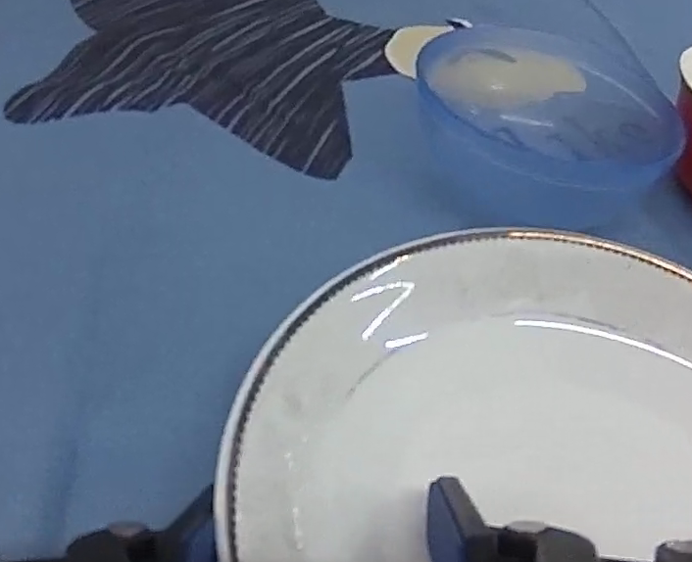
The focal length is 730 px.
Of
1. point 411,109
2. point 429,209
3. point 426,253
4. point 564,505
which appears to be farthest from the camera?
point 411,109

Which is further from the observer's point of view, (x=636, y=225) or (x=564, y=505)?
(x=636, y=225)

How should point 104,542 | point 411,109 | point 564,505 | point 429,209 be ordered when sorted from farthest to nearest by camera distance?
point 411,109 → point 429,209 → point 564,505 → point 104,542

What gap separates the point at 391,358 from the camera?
0.190 m

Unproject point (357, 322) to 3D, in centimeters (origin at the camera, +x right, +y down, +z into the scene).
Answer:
(0.3, 1.0, 18.2)

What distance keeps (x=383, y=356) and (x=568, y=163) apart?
0.298ft

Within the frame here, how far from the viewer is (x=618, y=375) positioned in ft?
0.632

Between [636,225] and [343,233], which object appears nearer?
[343,233]

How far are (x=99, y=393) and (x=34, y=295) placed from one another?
0.151ft

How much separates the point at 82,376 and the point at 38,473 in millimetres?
33

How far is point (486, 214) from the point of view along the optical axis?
264mm

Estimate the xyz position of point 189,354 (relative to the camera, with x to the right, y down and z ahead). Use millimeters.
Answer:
(-45, 21, 205)

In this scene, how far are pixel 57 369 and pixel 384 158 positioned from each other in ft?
0.495

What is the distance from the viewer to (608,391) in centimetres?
19.1

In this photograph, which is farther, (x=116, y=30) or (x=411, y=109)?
(x=116, y=30)

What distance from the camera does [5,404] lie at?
185 millimetres

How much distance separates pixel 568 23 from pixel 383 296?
1.029ft

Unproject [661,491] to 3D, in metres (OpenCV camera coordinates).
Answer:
(0.081, 0.054, 0.171)

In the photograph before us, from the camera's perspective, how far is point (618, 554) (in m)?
0.159

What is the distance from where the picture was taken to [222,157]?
274mm

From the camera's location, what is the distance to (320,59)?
341 millimetres

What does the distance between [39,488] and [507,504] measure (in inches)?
4.60

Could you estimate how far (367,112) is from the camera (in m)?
0.309
